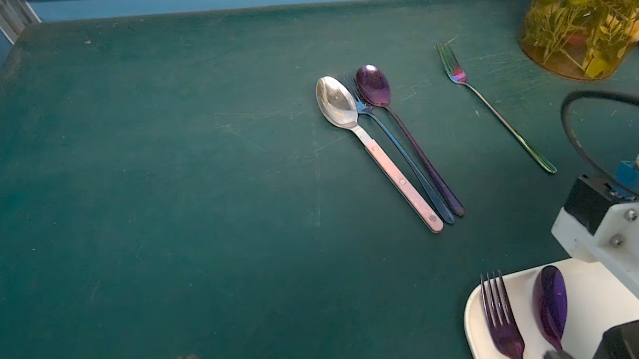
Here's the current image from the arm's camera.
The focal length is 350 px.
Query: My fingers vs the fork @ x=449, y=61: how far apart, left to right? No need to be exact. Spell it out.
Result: Ten centimetres right.
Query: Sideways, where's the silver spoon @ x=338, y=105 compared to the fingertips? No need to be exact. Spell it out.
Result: Four centimetres left.
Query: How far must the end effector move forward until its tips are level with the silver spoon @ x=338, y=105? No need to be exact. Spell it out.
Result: Thirty centimetres.
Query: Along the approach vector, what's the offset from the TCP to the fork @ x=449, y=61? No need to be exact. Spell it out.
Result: Forty centimetres.
